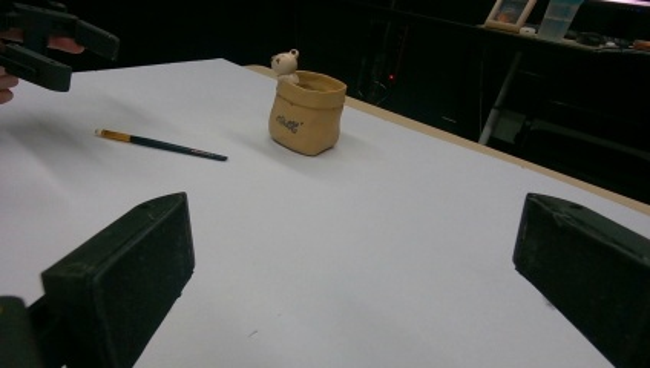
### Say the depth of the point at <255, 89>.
0.558 m

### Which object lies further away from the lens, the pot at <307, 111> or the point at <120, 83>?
the point at <120, 83>

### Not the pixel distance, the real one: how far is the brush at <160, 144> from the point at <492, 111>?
1.556 m

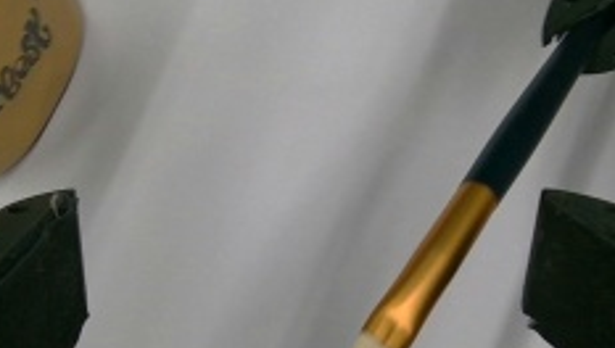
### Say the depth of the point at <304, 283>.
0.184 m

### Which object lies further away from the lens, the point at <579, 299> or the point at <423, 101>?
the point at <423, 101>

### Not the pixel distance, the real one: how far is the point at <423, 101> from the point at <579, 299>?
0.119 m

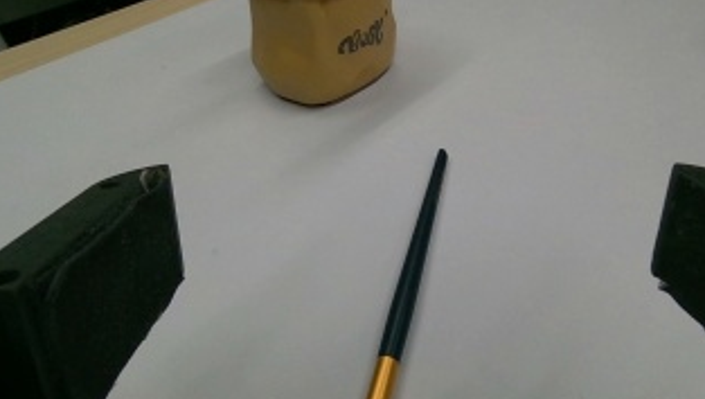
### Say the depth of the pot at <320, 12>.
0.235 m

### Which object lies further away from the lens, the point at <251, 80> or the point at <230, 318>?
the point at <251, 80>

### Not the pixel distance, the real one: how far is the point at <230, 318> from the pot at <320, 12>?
0.147 m

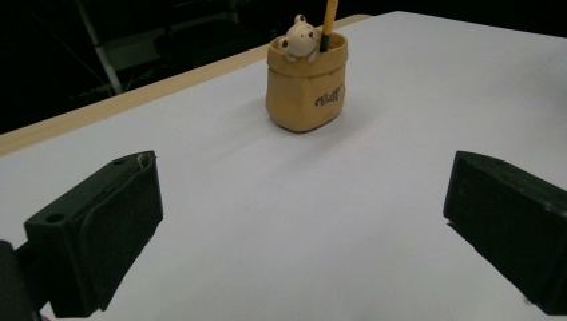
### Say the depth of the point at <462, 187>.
0.085 m

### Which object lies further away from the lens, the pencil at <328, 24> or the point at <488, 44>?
the point at <488, 44>

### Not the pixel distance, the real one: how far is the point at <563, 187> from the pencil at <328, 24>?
0.224 m

